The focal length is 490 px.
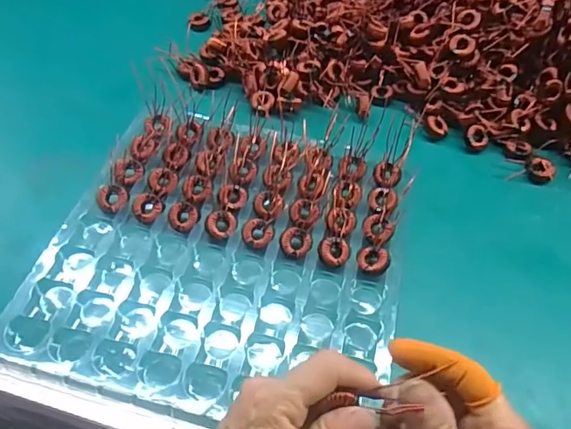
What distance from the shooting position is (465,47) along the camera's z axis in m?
0.522

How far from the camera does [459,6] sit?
1.788ft

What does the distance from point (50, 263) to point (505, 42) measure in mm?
503

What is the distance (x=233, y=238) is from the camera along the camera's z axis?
42.7 cm

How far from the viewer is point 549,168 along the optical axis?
501 millimetres

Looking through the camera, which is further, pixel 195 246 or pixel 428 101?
pixel 428 101

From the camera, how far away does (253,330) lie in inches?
14.70

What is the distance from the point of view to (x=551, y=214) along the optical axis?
48.3 cm

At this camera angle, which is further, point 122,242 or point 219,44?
point 219,44

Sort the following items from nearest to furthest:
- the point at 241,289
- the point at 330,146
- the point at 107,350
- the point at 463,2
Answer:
the point at 107,350 → the point at 241,289 → the point at 330,146 → the point at 463,2

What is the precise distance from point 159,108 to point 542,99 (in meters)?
0.403

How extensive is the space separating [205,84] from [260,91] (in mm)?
66

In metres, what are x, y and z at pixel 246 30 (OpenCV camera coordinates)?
(-0.047, -0.221, 0.593)

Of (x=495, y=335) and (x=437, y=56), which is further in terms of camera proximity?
(x=437, y=56)

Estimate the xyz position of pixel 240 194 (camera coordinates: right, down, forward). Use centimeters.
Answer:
(-4.2, -1.8, 46.0)

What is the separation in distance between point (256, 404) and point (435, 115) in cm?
39.7

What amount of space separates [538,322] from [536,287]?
35 mm

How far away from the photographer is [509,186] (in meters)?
0.501

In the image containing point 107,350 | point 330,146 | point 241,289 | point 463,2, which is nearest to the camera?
point 107,350

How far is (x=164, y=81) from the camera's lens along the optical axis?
50.8 centimetres

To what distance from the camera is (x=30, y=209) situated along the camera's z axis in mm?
454

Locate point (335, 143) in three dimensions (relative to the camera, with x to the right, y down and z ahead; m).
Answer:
(0.049, -0.070, 0.484)

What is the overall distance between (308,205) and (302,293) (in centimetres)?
8.8
